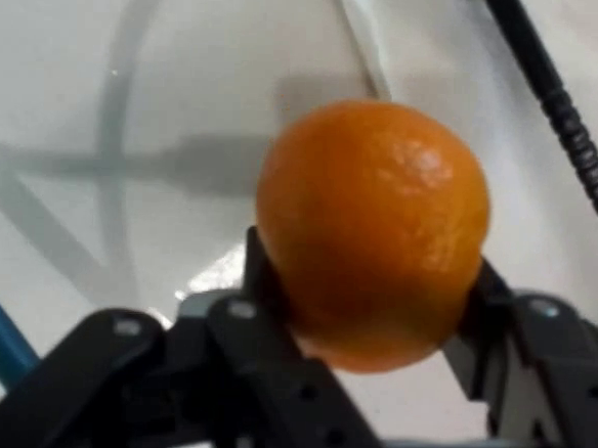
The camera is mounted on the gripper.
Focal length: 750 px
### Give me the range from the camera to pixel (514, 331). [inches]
5.1 in

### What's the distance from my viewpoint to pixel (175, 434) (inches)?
4.7 in

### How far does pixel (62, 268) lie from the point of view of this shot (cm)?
18.2 cm

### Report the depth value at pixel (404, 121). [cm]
15.2 cm

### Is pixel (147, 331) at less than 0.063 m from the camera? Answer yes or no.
no

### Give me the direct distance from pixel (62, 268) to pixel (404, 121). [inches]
3.6 in

